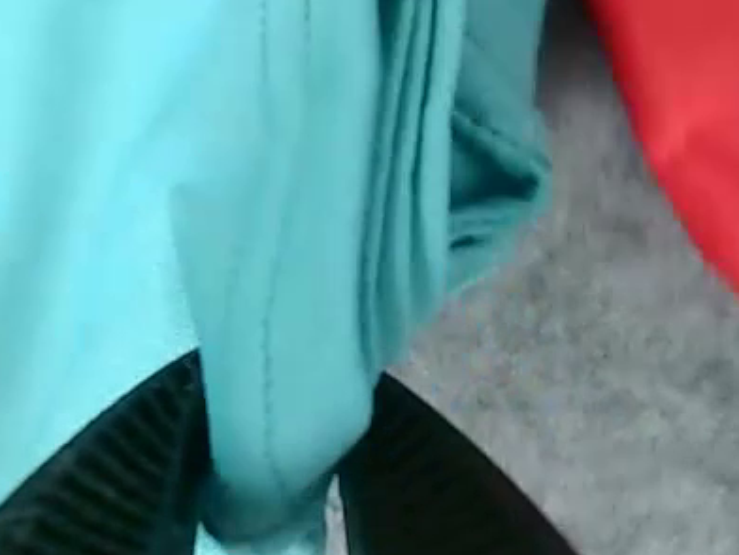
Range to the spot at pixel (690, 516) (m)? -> 0.19 meters
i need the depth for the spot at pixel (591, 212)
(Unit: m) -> 0.16 meters
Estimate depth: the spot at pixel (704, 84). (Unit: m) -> 0.13 meters
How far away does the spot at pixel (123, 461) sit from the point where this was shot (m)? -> 0.10 meters
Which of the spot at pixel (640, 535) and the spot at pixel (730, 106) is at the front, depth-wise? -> the spot at pixel (730, 106)
